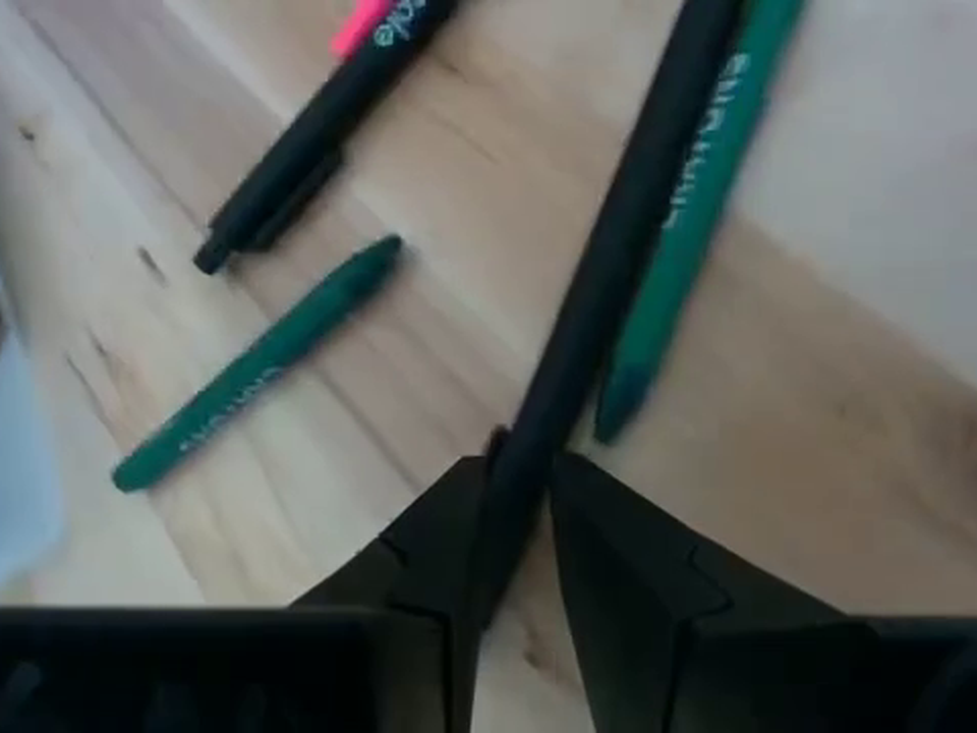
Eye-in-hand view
Prompt: In the direction the gripper is pointing, would moving 0.02 meters take the fingertips beyond the green pen at <347, 288>? Write 1 for yes and 0 for no.
Response: 0

Prompt: Going by the photo, to move the green pen at <347, 288> to where the slim matte black pen at <609, 271> is, would you go right or left?
Response: right

